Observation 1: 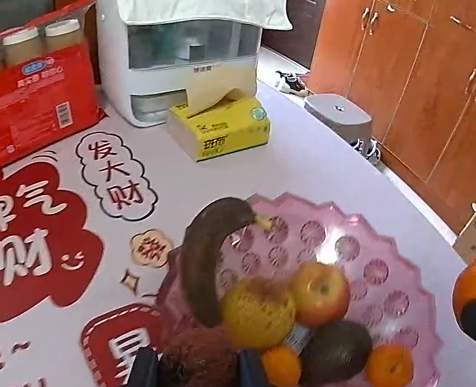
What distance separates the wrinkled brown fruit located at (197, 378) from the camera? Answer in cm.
9.9
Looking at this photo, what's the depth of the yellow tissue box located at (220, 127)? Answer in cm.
53.4
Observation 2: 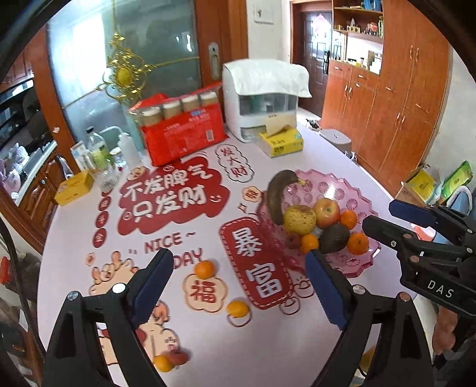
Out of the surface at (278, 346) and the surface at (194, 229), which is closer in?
surface at (278, 346)
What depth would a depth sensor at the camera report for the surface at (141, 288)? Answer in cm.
7.2
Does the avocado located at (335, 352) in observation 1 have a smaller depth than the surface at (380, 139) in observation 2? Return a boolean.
true
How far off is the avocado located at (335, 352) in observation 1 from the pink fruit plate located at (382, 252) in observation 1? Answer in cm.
14.0
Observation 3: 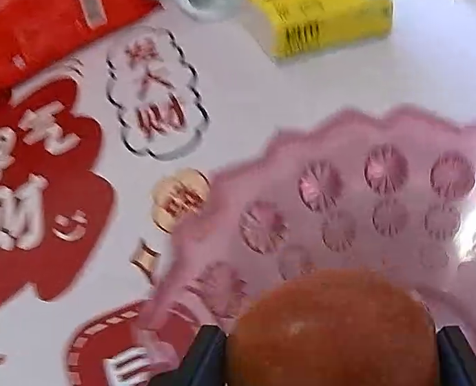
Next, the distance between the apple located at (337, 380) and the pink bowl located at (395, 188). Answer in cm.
18.6
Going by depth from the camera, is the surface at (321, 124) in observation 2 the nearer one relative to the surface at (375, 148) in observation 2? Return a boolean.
false
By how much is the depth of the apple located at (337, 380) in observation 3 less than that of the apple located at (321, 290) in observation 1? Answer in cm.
24.9
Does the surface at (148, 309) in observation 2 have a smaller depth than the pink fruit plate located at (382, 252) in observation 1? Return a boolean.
true
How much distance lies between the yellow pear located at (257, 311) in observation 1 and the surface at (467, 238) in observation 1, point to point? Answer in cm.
154.1
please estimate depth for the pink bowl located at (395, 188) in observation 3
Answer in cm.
25.0
